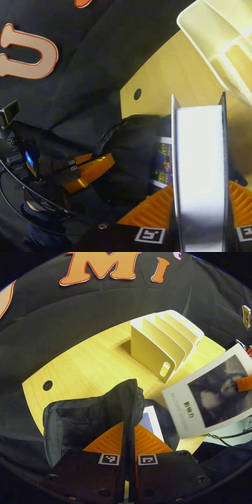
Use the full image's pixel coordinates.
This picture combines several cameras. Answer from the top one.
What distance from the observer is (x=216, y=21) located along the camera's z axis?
29.6cm

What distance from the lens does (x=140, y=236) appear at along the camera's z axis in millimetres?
68

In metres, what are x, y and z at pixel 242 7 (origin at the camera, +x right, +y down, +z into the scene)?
(0.238, -0.322, 0.244)

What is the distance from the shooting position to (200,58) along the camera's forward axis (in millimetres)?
462

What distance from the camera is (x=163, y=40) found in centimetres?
60.9

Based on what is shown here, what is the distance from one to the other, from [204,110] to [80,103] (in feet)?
2.903

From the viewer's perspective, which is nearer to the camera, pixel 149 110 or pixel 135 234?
pixel 135 234

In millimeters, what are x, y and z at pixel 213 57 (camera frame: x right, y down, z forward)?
(213, -203, 369)

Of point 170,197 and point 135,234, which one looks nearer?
point 135,234

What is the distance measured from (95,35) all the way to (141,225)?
2.068 ft

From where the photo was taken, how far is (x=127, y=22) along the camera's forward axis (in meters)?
0.504

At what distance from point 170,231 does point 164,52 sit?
0.698 m

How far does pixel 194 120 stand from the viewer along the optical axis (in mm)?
100

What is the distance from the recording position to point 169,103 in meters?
0.544

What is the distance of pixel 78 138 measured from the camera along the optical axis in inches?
41.44

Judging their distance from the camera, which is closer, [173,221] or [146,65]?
[173,221]

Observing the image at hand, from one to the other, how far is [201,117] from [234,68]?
35.5 centimetres
